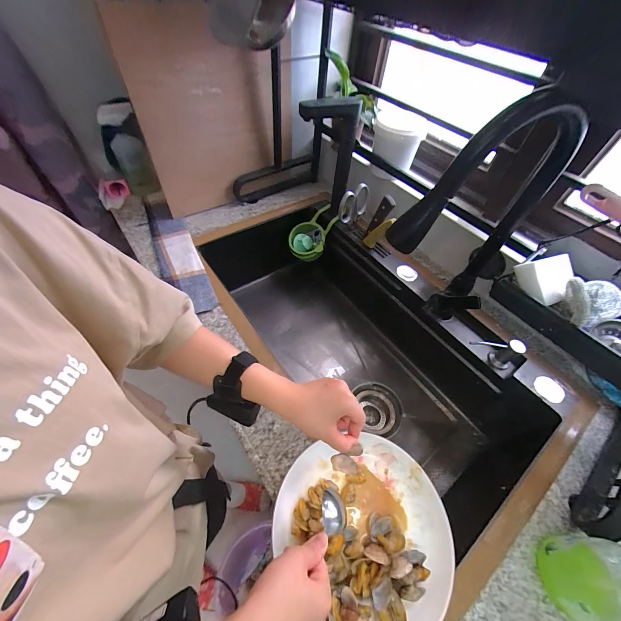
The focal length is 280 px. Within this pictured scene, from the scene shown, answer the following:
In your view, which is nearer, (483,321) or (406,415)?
(483,321)

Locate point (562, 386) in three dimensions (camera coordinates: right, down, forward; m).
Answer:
(0.479, 0.145, 0.537)

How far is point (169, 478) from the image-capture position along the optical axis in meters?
0.304

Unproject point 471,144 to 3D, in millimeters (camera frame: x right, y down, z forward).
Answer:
(177, -183, 311)

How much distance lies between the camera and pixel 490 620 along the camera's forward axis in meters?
0.339

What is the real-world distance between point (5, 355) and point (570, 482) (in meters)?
0.686

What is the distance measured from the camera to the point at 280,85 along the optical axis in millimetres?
681

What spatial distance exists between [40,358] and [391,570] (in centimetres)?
41.8

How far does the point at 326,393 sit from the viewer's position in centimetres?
34.5

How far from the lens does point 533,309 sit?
427mm

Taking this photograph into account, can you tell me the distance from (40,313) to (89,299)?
0.127 ft

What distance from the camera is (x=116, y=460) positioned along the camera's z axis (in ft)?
0.706

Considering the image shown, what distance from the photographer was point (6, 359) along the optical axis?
16.8 cm

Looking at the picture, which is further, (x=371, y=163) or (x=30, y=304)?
(x=371, y=163)

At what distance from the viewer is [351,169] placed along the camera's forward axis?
0.772 m

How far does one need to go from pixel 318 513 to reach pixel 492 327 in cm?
49.9

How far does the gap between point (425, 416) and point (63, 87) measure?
110.9 centimetres

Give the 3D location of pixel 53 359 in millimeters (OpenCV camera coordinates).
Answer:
(-176, 34, 193)

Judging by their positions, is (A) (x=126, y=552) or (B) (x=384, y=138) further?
(B) (x=384, y=138)

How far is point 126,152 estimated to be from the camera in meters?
0.686

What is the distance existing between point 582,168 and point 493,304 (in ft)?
0.933

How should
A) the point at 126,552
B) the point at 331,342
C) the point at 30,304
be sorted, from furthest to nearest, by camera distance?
the point at 331,342, the point at 126,552, the point at 30,304

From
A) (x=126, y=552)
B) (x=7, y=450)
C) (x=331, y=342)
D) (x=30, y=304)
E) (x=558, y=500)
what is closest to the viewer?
(x=7, y=450)
